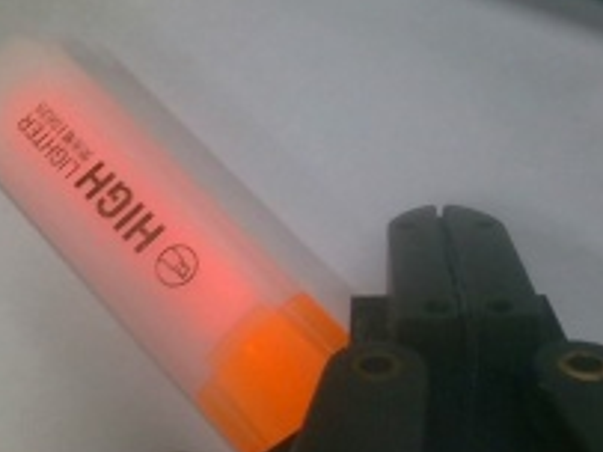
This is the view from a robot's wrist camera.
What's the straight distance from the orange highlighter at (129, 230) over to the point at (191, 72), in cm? 4 centimeters
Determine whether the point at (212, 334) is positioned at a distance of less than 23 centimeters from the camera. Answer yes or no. yes
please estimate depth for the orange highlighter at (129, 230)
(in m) About 0.11 meters.
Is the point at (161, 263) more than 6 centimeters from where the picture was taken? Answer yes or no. yes
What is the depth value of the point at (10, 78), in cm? Approximately 14 centimeters.
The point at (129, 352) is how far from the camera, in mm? I'd say 119 millimeters.
